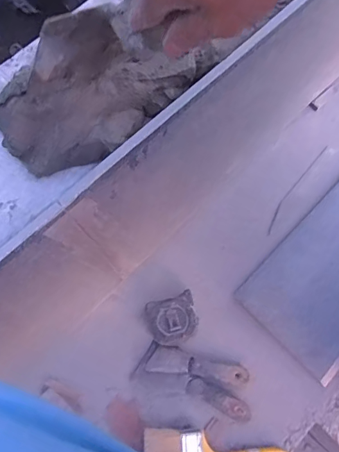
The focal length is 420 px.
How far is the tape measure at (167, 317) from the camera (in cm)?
72.8
